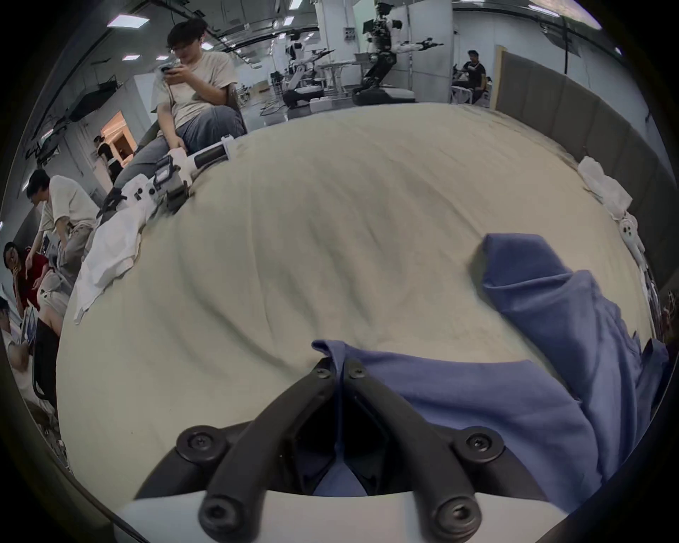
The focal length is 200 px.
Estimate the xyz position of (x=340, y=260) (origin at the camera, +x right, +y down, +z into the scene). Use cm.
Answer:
(0.0, -0.9, 15.6)

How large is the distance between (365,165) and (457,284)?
0.622ft

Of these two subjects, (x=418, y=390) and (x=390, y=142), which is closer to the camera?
(x=418, y=390)

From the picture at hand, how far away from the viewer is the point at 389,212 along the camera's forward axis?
18.0cm

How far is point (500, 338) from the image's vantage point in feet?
0.351

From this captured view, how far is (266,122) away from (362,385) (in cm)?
358.5

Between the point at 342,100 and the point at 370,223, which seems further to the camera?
the point at 342,100

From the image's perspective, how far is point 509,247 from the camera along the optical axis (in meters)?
0.127

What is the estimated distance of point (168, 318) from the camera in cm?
14.0

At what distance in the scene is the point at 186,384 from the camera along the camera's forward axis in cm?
10.7

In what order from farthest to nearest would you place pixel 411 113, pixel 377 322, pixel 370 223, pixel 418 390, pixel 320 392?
1. pixel 411 113
2. pixel 370 223
3. pixel 377 322
4. pixel 418 390
5. pixel 320 392

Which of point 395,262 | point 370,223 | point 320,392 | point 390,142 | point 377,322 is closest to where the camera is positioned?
point 320,392

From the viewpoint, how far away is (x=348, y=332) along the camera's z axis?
124 millimetres

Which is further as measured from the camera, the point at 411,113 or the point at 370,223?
the point at 411,113

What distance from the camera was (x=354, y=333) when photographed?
0.402ft

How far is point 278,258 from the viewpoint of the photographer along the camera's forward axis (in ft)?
0.536

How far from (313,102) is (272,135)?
281.5cm

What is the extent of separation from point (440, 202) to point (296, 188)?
0.534ft

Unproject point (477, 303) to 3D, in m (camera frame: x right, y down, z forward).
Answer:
(0.100, 0.023, 0.123)

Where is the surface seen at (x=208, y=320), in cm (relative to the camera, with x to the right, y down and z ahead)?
(-10.6, 3.9, 13.6)

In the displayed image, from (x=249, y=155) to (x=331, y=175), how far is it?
226 millimetres

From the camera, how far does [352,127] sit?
0.341 metres

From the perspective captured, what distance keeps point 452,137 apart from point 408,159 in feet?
0.558
